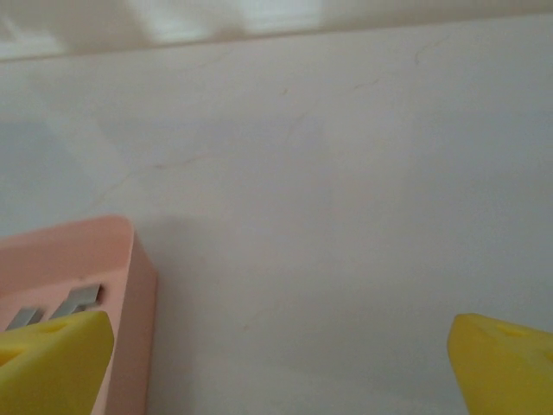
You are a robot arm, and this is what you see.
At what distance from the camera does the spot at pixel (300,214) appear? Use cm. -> 22.0 cm
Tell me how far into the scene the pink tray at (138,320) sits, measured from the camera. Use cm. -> 16.8 cm
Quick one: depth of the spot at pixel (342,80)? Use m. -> 0.317 m
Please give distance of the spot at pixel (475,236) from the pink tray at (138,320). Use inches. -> 7.3 in
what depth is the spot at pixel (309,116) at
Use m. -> 0.290 m
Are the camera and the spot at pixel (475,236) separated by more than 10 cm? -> yes
